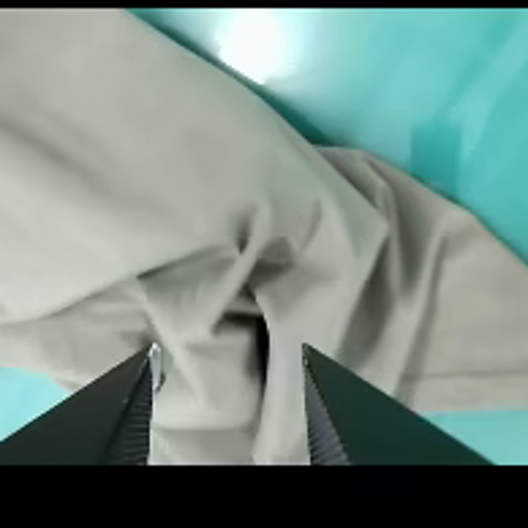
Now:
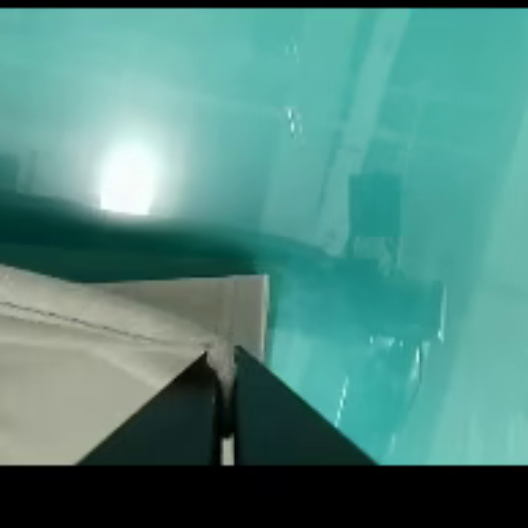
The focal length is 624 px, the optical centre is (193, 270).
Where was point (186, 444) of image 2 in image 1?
on the gripper
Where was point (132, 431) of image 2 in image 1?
on the gripper
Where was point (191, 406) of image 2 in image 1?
on the gripper
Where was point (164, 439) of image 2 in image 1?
on the gripper
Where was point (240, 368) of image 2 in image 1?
on the gripper
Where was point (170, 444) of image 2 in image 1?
on the gripper
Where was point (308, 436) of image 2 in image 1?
on the gripper
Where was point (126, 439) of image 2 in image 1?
on the gripper
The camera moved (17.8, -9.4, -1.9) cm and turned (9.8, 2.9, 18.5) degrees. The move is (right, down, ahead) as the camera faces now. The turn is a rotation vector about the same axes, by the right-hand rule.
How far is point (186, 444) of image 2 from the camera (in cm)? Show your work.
Same point in image 1: it moves with the camera, so can't triangulate
Estimated depth ≈ 11.1 cm
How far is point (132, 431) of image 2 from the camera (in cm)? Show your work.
Same point in image 1: it moves with the camera, so can't triangulate
Estimated depth ≈ 11.6 cm
